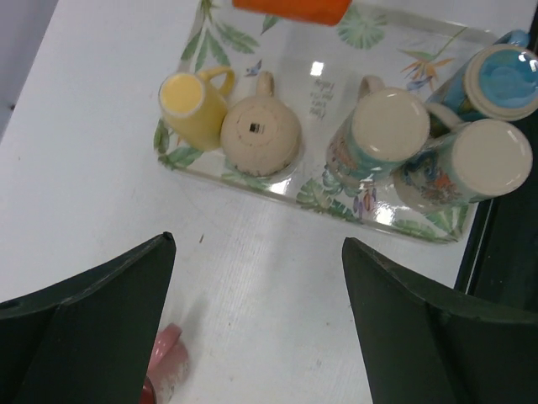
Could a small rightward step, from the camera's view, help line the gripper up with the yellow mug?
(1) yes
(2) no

(2) no

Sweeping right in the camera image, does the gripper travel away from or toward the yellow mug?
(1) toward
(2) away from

(2) away from

